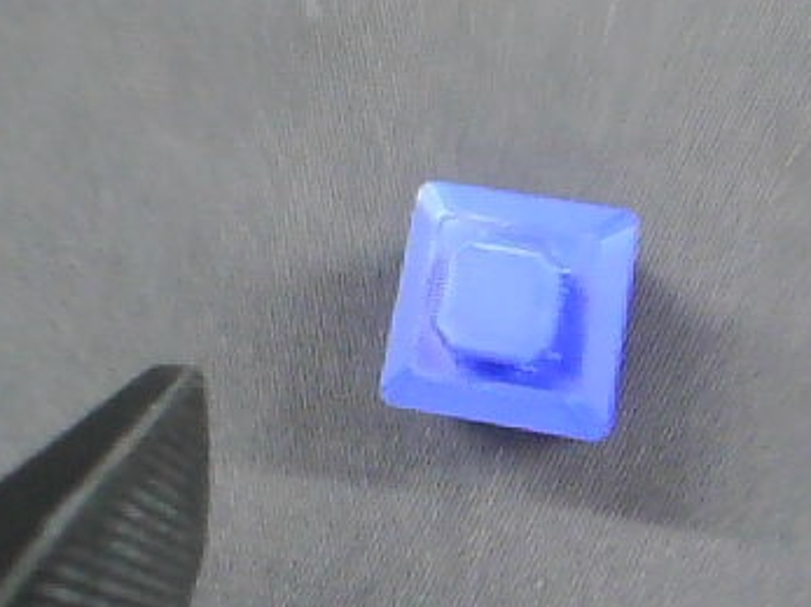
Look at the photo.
the blue block camera distance: 21.1 cm
width of the blue block in scene: 4.5 cm
